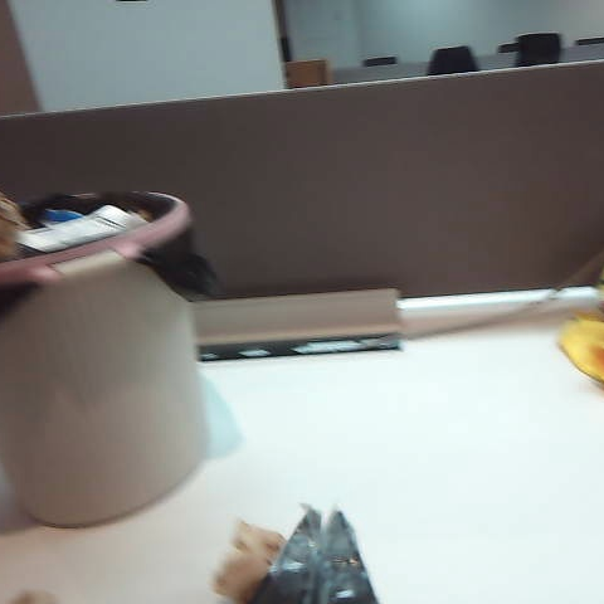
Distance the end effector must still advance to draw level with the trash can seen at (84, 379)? 298 millimetres
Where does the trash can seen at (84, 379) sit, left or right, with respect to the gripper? left
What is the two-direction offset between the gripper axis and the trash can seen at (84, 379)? left by 233 millimetres and down by 218 millimetres
